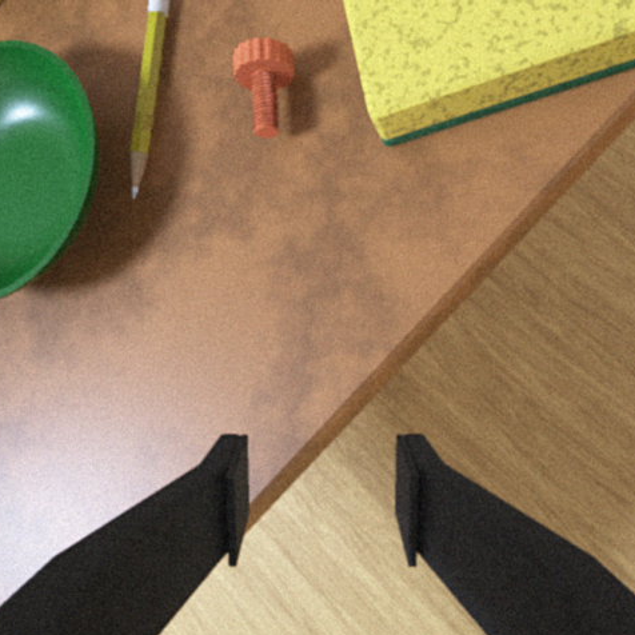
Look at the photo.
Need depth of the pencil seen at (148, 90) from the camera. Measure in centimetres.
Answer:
26.6 cm
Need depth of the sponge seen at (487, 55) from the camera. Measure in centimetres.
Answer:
19.9 cm
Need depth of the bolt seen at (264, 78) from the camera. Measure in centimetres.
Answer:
23.8 cm
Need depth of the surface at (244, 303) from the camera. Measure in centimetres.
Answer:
24.5 cm
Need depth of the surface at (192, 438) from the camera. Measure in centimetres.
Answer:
24.3 cm
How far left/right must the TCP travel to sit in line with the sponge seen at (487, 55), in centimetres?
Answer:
right by 5.4 cm
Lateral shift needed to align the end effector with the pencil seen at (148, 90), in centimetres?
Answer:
left by 7.6 cm
